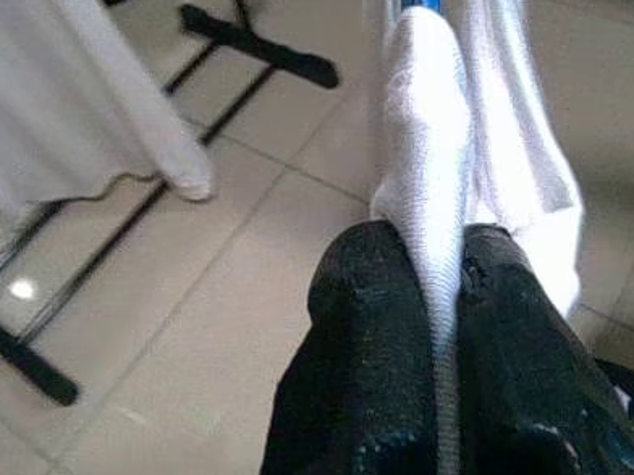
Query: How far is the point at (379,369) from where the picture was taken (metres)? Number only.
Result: 0.063
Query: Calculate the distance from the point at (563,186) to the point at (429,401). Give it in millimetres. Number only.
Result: 101
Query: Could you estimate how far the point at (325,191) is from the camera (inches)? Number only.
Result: 41.2
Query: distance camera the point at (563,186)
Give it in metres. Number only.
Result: 0.148
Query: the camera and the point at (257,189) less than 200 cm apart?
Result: Yes
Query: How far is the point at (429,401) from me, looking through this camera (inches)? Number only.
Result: 2.5
